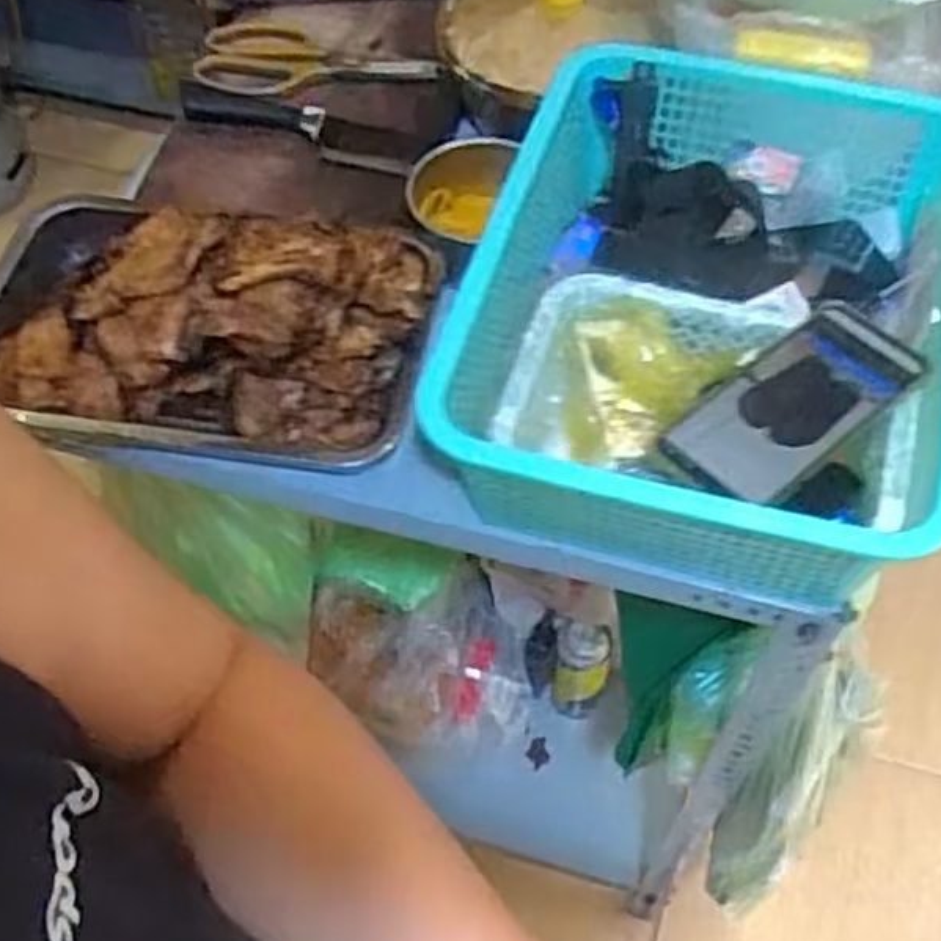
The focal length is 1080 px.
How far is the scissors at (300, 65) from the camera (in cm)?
91.6
